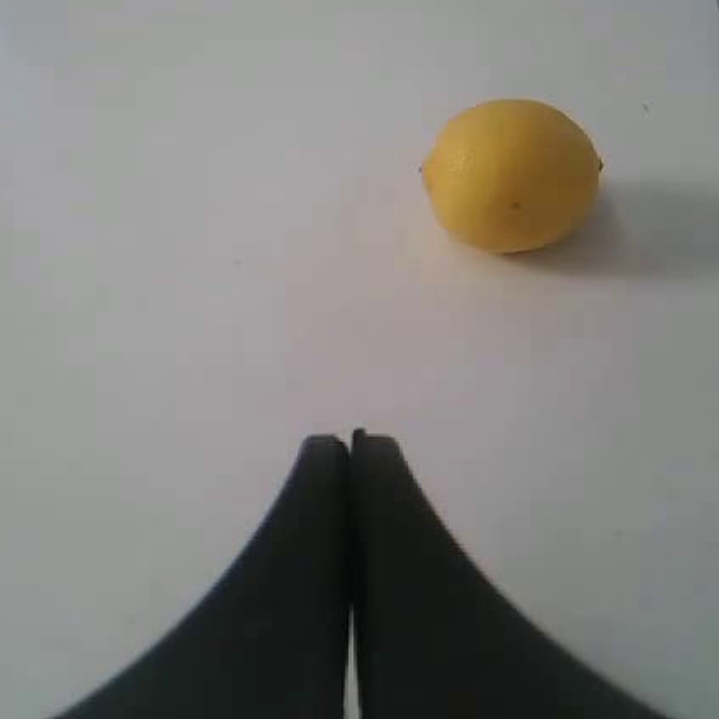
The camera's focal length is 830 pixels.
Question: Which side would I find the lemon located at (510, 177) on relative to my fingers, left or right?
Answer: Right, judging by the image.

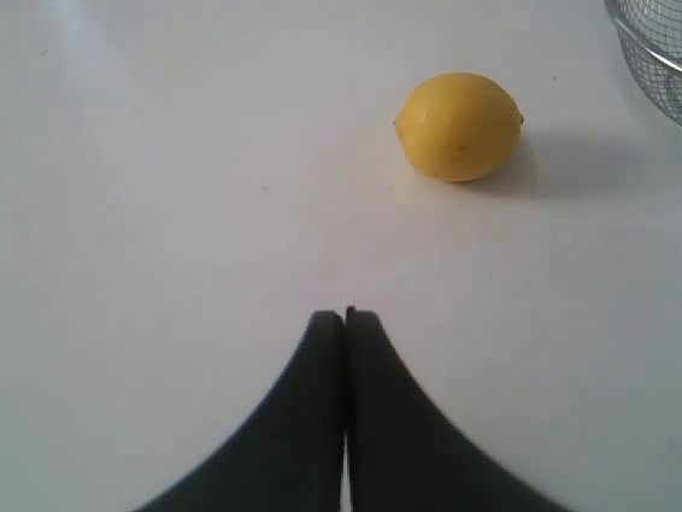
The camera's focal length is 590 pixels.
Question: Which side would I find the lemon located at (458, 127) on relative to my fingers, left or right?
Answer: Right, judging by the image.

